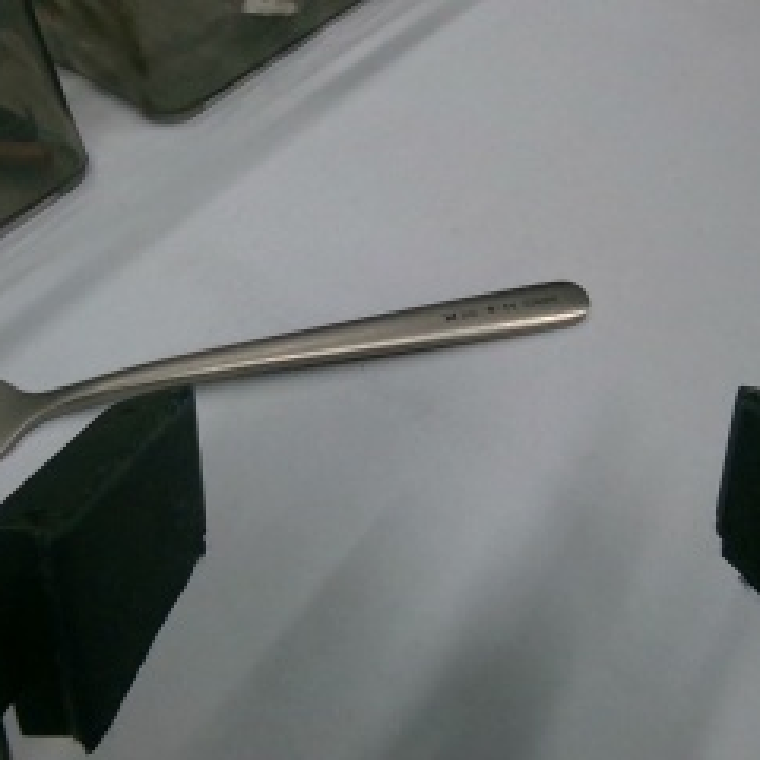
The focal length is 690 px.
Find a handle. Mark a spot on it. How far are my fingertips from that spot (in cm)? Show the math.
Where the fingertips would meet: pixel (460, 425), depth ≈ 11.4 cm
Handle: pixel (539, 308), depth ≈ 16.9 cm
Ahead = object depth - fingertip depth = 16.9 - 11.4 = 5.5 cm
Right of the fingertips ≈ 2.4 cm
Down from the fingertips ≈ -2.5 cm
Total distance = √(ahead² + right² + down²) = √(5.5² + 2.4² + (-2.5)²) = 6.5 cm
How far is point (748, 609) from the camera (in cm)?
13.4
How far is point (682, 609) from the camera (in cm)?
13.3
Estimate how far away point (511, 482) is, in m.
0.147
